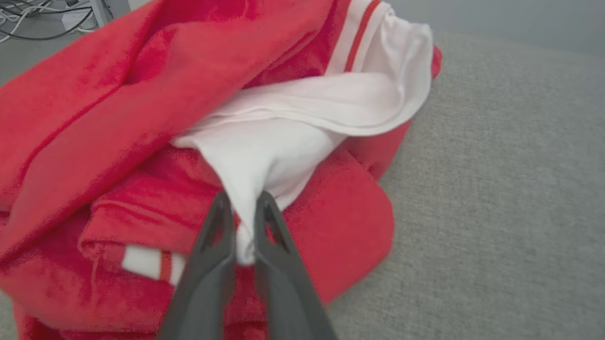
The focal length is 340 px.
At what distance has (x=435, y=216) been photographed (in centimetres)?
15.9

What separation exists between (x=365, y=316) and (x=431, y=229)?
0.05 metres

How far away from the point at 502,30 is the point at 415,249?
499 millimetres

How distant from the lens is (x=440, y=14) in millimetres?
529

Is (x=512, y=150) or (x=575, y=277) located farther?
(x=512, y=150)

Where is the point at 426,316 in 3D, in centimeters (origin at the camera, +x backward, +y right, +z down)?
(-13.0, 4.5, 5.4)

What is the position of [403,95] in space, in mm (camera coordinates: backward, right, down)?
(-142, 39, -30)

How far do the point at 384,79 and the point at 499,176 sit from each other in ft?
0.25

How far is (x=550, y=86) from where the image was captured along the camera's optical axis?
8.97 inches

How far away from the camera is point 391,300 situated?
0.438ft

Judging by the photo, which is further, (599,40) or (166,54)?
(599,40)

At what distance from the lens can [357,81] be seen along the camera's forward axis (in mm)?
147

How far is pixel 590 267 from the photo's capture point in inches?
5.70

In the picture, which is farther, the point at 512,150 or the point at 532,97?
the point at 532,97

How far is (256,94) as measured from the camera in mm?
137

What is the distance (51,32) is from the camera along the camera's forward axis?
109.6 cm

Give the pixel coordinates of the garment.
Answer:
[142,146]

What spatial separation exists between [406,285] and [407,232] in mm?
24
